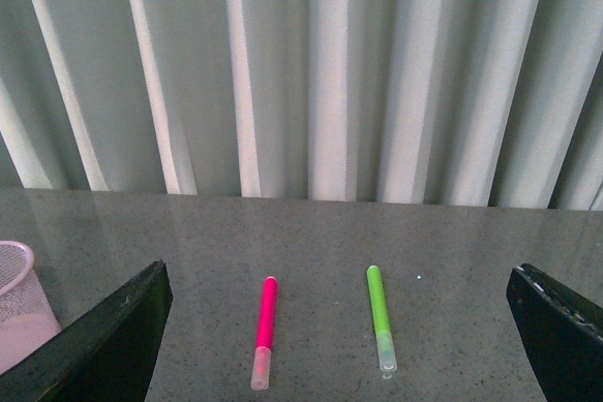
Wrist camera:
Tell me the gap between the fingertips and the pink pen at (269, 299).
[a] 0.36 metres
[b] 0.74 metres
-> [a]
